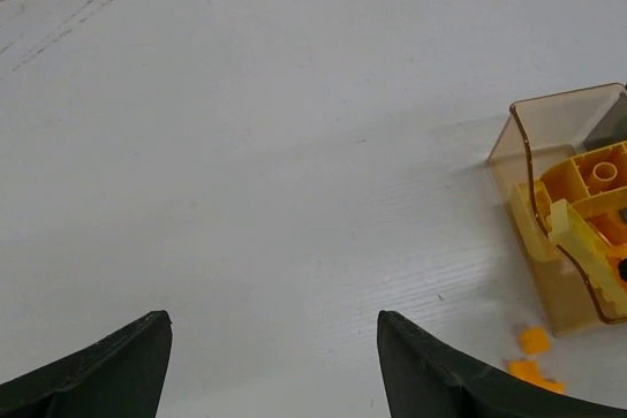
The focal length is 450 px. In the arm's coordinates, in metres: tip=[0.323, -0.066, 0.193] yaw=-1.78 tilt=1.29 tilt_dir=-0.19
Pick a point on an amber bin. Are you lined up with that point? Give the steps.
Amber bin: pixel (554, 127)
Going straight down, the gripper lands at: (301, 393)
Offset right in the picture ≈ 0.199 m
Offset up in the picture ≈ 0.189 m
Picture right, in the arm's axes = (cos(yaw), sin(yaw)) = (cos(-1.78), sin(-1.78)) = (-0.208, -0.978)
Picture up, in the arm's axes = (-sin(yaw), cos(yaw)) = (0.978, -0.208)
Move = offset right × picture right + offset up × picture up = 0.199 × (-0.208, -0.978) + 0.189 × (0.978, -0.208) = (0.143, -0.234) m
New position = tip + move = (0.323, -0.066) + (0.143, -0.234) = (0.466, -0.300) m
Distance to move = √(0.143² + (-0.234)²) = 0.274 m
Lined up (within 0.02 m)? 0.274 ≥ 0.02, so no
